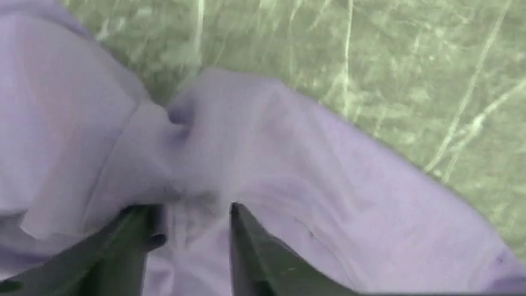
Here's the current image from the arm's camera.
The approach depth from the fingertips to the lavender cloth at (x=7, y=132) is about 5.9 centimetres.
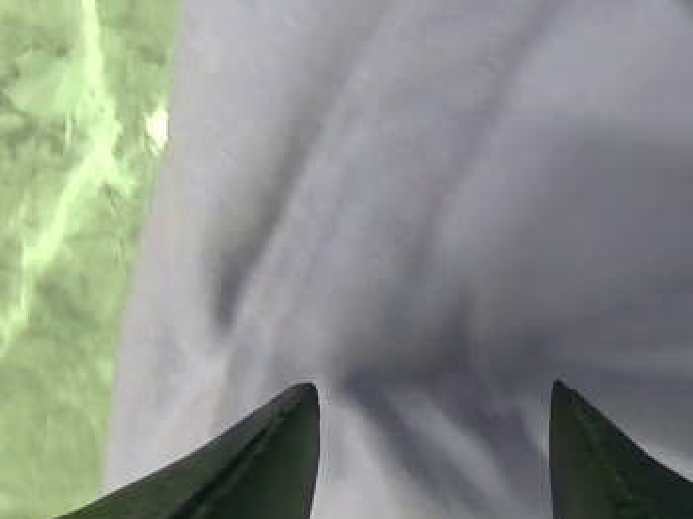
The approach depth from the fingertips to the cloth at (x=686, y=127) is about 2.9 centimetres.
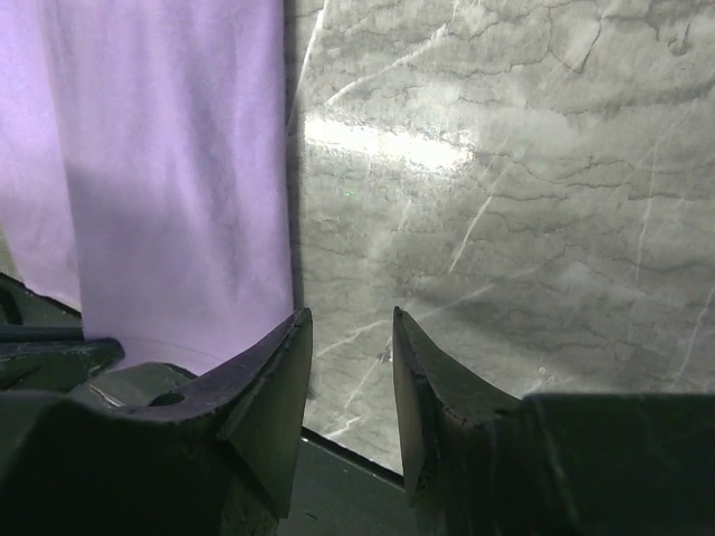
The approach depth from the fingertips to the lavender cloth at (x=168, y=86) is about 8.5 centimetres.
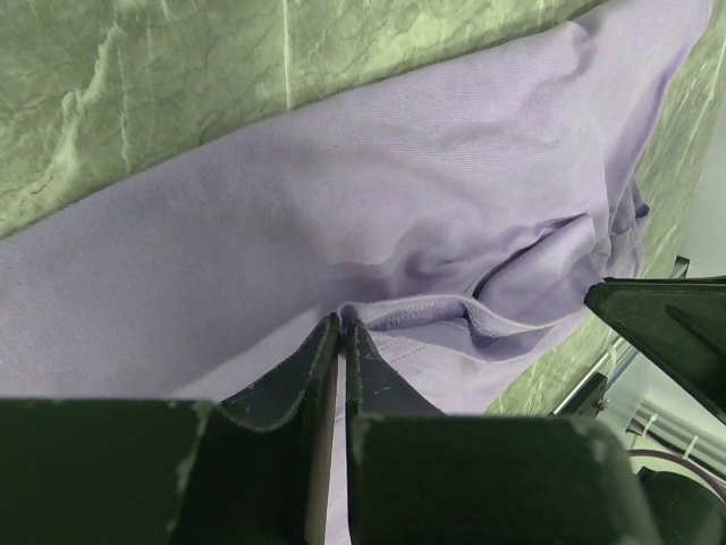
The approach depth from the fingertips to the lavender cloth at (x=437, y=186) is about 5.7 centimetres.
